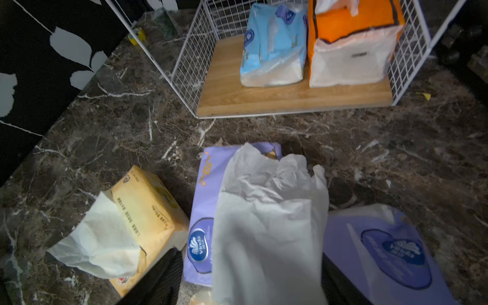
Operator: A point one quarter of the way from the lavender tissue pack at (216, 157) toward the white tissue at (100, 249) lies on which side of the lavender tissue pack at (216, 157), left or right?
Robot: left
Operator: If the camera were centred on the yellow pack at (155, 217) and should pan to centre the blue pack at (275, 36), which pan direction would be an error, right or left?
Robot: left
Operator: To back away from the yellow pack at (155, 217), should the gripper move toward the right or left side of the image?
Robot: right
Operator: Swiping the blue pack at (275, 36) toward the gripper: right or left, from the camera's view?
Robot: left
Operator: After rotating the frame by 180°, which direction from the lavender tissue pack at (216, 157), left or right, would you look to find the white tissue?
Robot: right
